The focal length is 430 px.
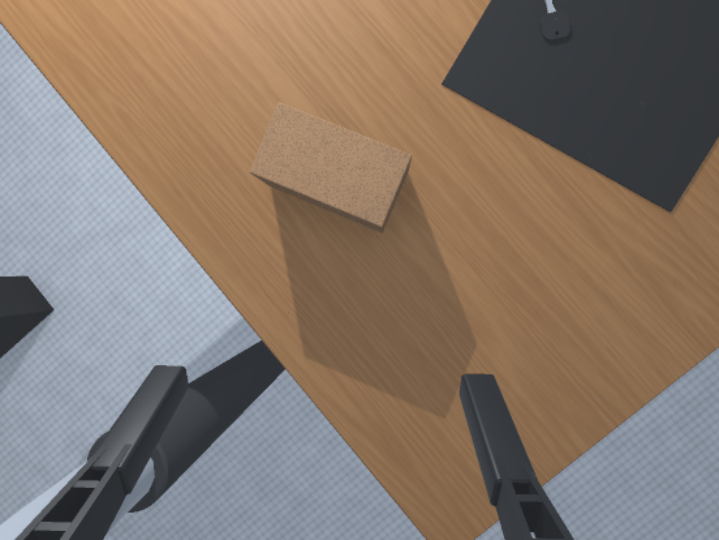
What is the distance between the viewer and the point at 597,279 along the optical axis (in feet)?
1.45

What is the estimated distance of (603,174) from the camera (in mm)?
437

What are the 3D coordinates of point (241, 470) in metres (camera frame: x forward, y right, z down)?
(1.216, -0.330, 0.558)

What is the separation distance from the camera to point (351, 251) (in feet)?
1.50

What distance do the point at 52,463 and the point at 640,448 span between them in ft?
5.33

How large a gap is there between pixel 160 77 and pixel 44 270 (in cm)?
106.6

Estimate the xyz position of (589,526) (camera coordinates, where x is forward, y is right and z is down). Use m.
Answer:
(1.158, 0.603, 0.671)

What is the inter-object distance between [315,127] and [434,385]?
280mm

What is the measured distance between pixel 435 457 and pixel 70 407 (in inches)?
48.23

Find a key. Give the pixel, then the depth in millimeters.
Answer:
(554, 20), 436 millimeters

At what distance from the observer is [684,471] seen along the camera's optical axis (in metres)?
1.14

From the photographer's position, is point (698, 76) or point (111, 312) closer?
point (698, 76)

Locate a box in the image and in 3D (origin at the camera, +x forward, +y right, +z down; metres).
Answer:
[331,167], at (0.384, -0.025, -0.091)

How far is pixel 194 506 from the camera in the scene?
4.020 feet

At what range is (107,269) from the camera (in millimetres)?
1234

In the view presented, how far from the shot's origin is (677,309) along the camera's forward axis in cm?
43.6

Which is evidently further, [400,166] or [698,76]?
[698,76]

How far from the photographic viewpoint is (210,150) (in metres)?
0.46
